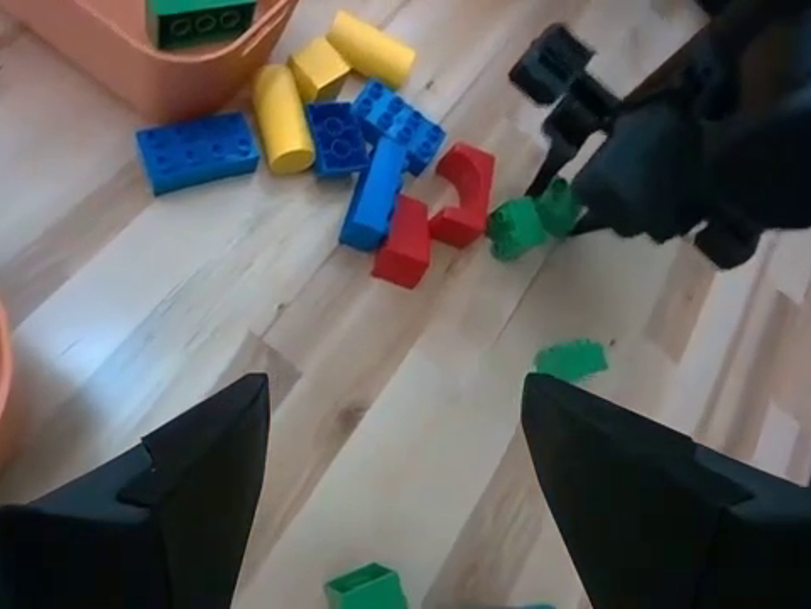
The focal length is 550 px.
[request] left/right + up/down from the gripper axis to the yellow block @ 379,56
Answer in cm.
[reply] 1.2 cm to the right, 9.0 cm up
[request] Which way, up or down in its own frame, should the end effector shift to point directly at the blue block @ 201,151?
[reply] Up
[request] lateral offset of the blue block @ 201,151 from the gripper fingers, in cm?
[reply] 9.3 cm to the left
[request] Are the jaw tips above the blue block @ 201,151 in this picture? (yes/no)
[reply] No
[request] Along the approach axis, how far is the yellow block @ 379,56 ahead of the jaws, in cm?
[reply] 30.9 cm
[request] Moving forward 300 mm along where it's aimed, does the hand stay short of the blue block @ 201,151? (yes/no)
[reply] No
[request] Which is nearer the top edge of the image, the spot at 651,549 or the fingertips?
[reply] The fingertips
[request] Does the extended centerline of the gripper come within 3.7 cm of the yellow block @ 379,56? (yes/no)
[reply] No
